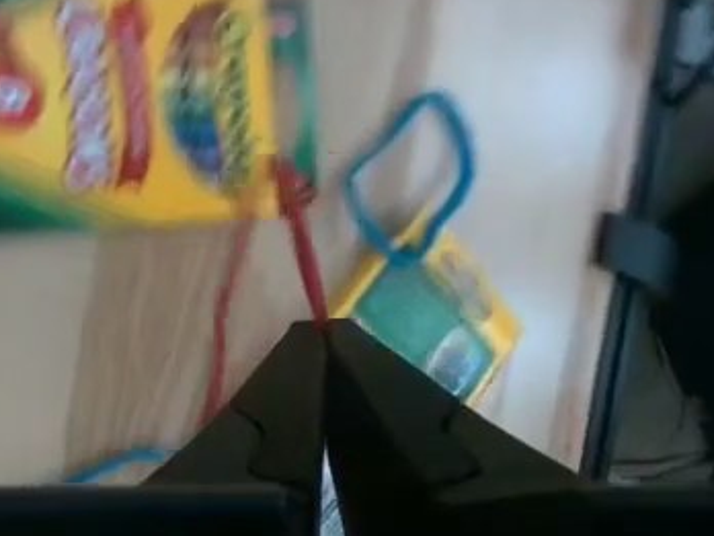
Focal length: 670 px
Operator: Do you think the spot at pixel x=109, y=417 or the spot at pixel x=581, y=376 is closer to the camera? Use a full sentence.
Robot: Comparing the spot at pixel x=109, y=417 and the spot at pixel x=581, y=376, the smaller distance from the camera belongs to the spot at pixel x=109, y=417.
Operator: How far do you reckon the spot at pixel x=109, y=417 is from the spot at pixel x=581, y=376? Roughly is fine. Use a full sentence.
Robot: The real-world distance between the spot at pixel x=109, y=417 and the spot at pixel x=581, y=376 is approximately 8 inches.
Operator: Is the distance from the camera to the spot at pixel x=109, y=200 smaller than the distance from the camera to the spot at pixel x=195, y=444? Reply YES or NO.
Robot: NO.
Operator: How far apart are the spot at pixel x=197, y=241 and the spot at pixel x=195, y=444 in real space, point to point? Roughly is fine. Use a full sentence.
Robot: The real-world distance between the spot at pixel x=197, y=241 and the spot at pixel x=195, y=444 is approximately 6 inches.
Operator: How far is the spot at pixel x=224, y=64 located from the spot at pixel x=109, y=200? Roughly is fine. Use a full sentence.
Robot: The straight-line distance between the spot at pixel x=224, y=64 and the spot at pixel x=109, y=200 is 2 inches.
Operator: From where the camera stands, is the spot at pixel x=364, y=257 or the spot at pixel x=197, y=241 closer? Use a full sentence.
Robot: Of the spot at pixel x=364, y=257 and the spot at pixel x=197, y=241, the one in front from the camera's view is the spot at pixel x=197, y=241.
